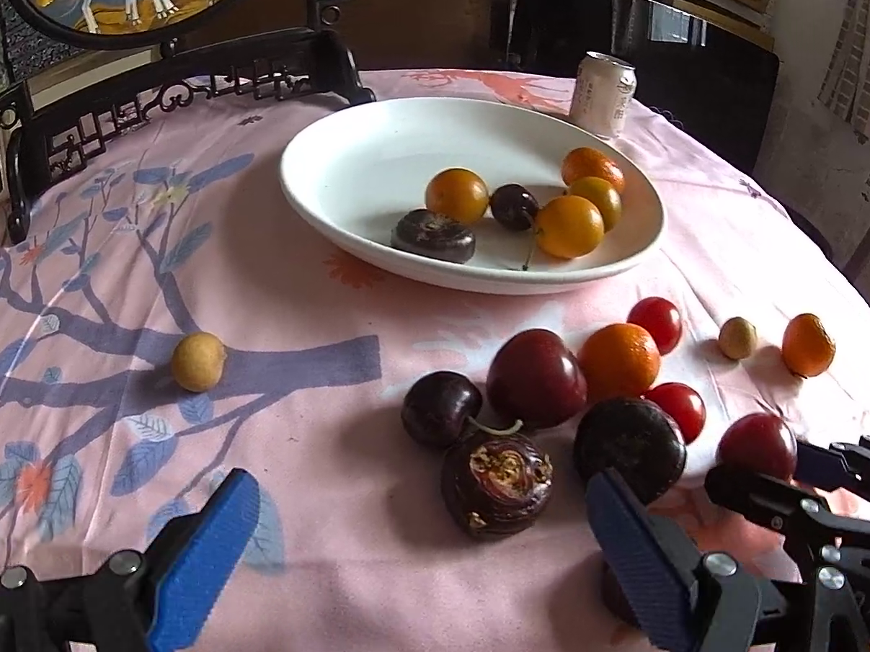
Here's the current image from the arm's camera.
1. Estimate the camera's range to the drink can.
367 millimetres
2. how wide is the dark cherry at (439,404), more than 10 millimetres? Yes or no?
Yes
3. which one closer to camera, the dark cherry at (439,404) or the white plate?
The dark cherry
